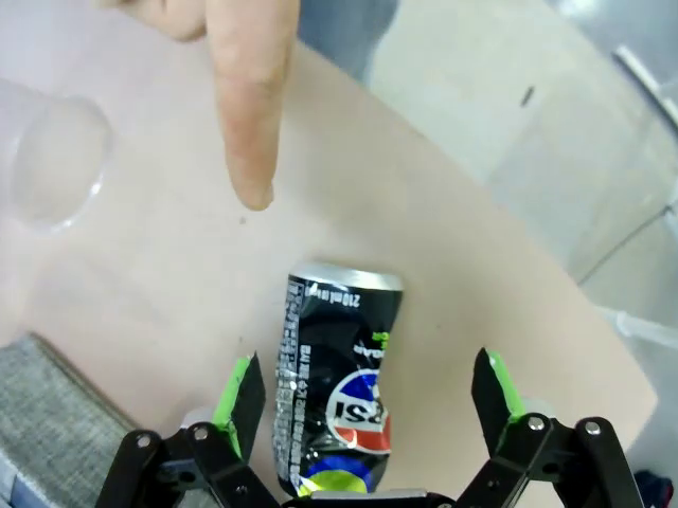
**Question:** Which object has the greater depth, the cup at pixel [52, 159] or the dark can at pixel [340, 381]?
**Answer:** cup

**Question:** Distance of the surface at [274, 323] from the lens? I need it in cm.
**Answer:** 19.6

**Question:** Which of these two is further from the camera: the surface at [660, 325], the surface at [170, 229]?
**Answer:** surface at [660, 325]

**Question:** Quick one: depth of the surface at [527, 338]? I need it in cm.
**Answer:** 19.7

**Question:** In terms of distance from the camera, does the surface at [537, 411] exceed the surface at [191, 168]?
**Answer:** no

